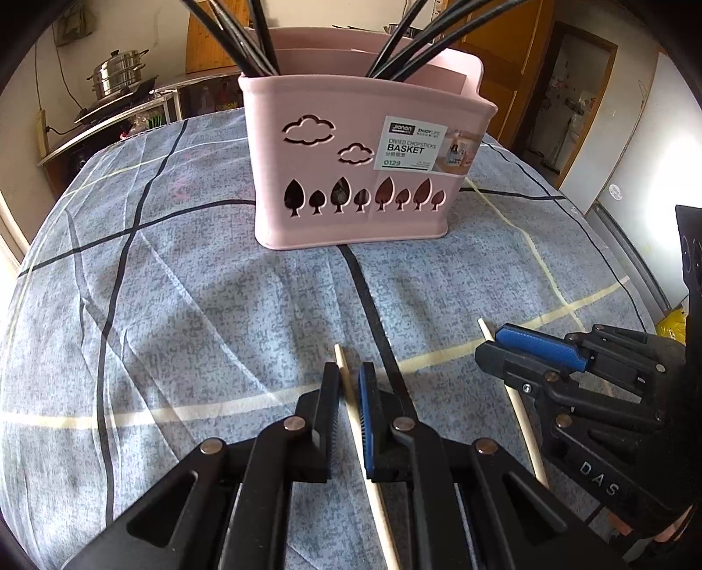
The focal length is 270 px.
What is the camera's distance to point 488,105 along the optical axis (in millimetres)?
108

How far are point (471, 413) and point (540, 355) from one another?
0.05m

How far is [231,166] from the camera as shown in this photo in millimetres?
219

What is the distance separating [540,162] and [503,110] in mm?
2137

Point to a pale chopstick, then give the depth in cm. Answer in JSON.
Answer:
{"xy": [351, 407], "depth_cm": 11.6}

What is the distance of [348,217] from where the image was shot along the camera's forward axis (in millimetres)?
167

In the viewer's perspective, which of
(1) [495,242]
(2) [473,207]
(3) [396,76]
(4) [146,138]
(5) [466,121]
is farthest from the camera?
(4) [146,138]

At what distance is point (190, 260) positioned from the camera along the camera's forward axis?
0.15 metres

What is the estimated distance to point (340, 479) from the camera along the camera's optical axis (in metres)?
0.10

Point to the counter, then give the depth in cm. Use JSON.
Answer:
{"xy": [175, 307], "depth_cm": 13.2}

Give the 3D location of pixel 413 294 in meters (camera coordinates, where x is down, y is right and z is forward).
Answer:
(-0.004, 0.040, 0.157)

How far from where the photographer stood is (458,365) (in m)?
0.13

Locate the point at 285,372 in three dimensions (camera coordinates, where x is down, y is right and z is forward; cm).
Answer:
(3.3, -2.9, 12.2)

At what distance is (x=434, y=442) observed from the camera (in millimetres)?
69

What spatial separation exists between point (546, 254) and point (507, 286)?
0.08m

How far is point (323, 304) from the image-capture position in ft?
0.48

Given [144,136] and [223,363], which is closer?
[223,363]

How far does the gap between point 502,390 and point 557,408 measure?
44 millimetres

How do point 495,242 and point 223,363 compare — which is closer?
point 223,363
